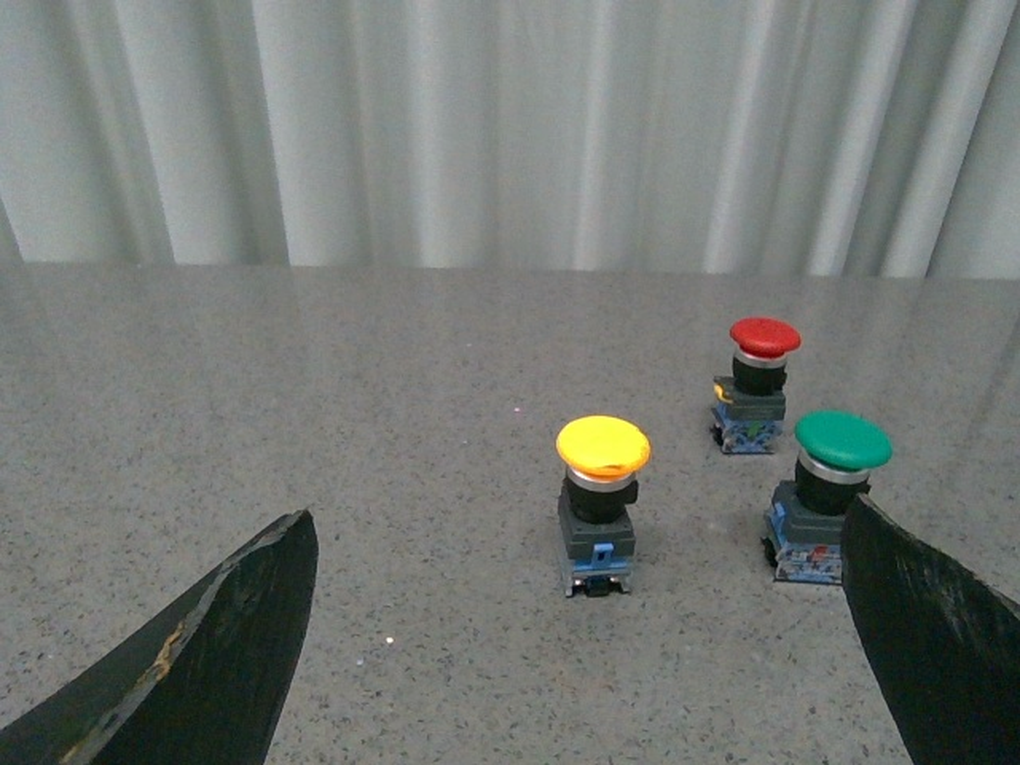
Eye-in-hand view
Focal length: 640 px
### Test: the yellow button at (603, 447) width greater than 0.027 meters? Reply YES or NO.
YES.

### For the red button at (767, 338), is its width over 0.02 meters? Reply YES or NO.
YES.

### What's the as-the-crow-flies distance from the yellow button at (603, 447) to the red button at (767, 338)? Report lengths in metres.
Approximately 0.150 meters.

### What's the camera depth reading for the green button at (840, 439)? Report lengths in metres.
Approximately 0.265 meters.

